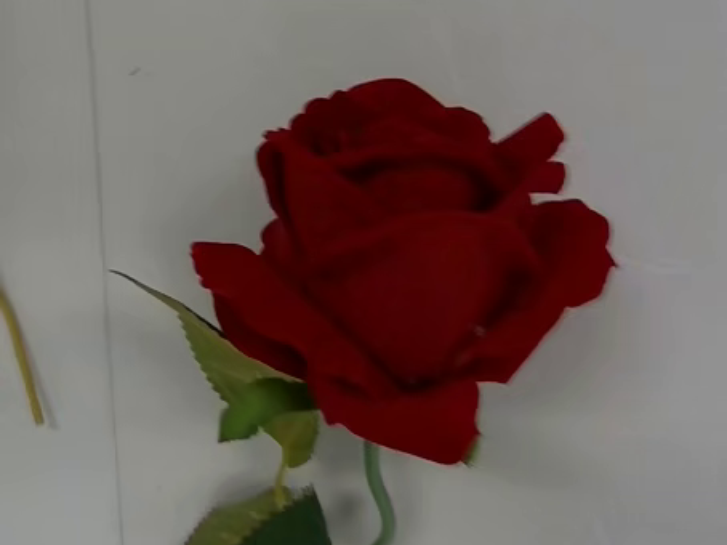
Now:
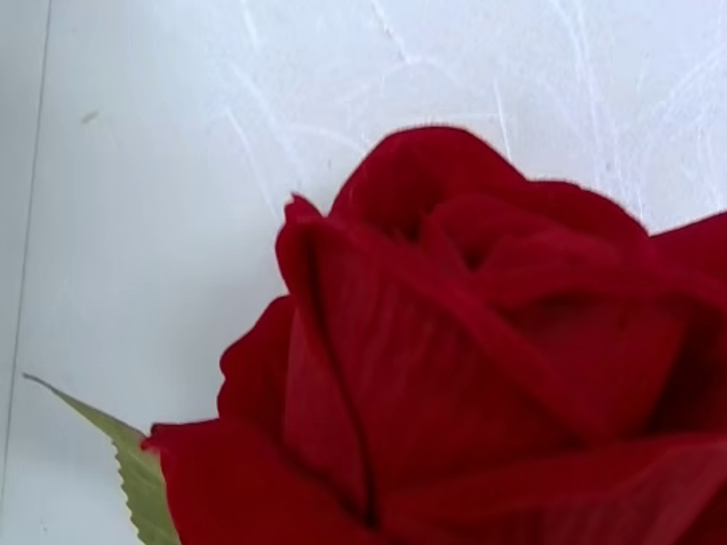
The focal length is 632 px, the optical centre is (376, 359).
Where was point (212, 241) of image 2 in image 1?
[239, 156]
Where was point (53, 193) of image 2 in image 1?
[112, 138]
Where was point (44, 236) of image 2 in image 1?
[110, 172]
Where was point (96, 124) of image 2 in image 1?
[137, 81]
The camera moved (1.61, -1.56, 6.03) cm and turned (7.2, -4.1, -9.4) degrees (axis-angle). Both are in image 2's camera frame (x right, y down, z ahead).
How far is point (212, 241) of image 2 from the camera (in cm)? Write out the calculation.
In image 1: (239, 156)
Lens distortion: small
With the camera's turn undone = (239, 156) rotated by (-7.2, 4.1, 9.4) degrees = (316, 227)
Disparity in x = 316 - 212 = 104 px
Pixels from centre = 316 - 376 = -60 px
Depth = (focal length × move right - pixels from centre × move ahead) / disparity = (632 × 1.61 - (-60) × 6.03) / 104 = (1017.52 - (-361.8)) / 104 = 1379.32 / 104 = 13.3 cm
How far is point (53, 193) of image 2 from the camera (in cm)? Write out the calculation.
In image 1: (112, 138)
Lens distortion: small
With the camera's turn undone = (112, 138) rotated by (-7.2, 4.1, 9.4) degrees = (203, 194)
Disparity in x = 203 - 53 = 150 px
Pixels from centre = 203 - 376 = -173 px
Depth = (focal length × move right - pixels from centre × move ahead) / disparity = (632 × 1.61 - (-173) × 6.03) / 150 = (1017.52 - (-1043.19)) / 150 = 2060.71 / 150 = 13.7 cm
